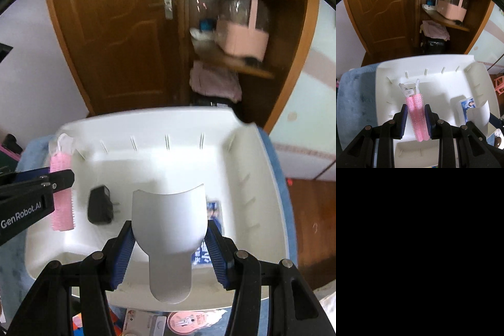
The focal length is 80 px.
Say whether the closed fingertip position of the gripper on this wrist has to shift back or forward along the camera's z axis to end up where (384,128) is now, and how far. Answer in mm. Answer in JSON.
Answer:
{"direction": "back", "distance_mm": 65}

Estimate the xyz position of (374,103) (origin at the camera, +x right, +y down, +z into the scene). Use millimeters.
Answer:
(-139, 59, 208)

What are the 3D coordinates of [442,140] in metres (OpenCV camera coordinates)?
(0.019, 0.045, 0.051)

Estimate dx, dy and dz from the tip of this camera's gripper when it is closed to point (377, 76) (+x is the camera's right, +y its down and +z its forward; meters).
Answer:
(-0.084, -0.054, 0.025)

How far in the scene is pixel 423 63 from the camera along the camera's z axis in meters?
0.203

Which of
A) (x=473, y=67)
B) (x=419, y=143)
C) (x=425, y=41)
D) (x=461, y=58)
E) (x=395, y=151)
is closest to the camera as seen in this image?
(x=395, y=151)

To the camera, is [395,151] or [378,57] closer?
[395,151]

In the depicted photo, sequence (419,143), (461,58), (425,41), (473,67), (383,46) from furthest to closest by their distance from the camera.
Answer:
(383,46) > (425,41) > (473,67) > (461,58) > (419,143)

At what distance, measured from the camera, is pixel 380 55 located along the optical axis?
1106mm

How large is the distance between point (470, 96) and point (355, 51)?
1275mm

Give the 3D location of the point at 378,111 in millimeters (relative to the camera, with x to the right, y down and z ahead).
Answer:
(-77, 51, 129)

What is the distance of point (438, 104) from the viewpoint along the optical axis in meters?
0.223

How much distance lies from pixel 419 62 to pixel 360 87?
22.0 cm

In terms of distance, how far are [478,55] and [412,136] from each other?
909 millimetres

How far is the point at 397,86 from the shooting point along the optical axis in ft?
0.772

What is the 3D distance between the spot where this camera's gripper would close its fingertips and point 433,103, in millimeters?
106

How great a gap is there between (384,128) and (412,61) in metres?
0.156

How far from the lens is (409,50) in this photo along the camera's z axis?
1.173 metres

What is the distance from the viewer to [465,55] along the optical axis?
0.195m

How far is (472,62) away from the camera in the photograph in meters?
0.229

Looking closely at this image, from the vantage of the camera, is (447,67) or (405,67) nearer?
(405,67)

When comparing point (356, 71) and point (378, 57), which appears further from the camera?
point (378, 57)

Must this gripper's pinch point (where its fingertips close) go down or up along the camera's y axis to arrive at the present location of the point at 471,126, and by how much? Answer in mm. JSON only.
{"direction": "down", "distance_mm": 29}

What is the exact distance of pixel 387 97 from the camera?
0.193m

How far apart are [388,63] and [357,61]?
3.565 ft

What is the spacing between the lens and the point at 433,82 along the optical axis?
0.247 meters

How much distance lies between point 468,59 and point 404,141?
31.0cm
